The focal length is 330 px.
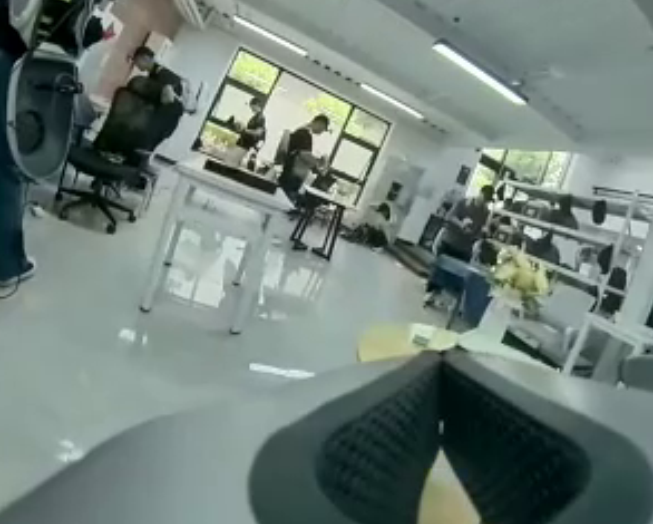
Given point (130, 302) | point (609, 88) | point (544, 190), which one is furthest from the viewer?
point (544, 190)

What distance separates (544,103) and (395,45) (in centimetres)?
200.0

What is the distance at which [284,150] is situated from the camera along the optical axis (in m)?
3.828

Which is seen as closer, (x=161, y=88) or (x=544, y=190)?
(x=161, y=88)

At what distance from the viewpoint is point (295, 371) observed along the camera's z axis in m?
1.875

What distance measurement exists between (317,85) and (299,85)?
262 millimetres

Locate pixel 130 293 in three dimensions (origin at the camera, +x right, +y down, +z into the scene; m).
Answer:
(-1.095, 0.202, 1.918)

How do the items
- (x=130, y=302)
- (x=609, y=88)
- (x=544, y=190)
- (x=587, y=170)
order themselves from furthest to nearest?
(x=587, y=170), (x=544, y=190), (x=609, y=88), (x=130, y=302)

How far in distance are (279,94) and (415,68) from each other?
6.577ft

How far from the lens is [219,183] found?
5.746 ft

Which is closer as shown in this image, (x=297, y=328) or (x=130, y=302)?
(x=130, y=302)

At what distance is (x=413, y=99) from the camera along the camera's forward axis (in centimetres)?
431.8

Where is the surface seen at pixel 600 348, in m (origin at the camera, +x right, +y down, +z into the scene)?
(2.614, 1.034, 2.668)

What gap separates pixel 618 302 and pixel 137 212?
15.116 ft

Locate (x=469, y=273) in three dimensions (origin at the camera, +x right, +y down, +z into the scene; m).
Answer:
(1.350, 0.147, 3.078)

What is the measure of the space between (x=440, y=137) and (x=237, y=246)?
334.1 centimetres

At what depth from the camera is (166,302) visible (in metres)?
2.004

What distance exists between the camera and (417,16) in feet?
8.326

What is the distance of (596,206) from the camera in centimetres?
249.0

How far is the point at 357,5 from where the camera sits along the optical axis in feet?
9.818

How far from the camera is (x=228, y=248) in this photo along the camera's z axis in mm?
3270

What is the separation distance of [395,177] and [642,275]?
3.525 m

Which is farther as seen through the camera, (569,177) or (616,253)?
(569,177)
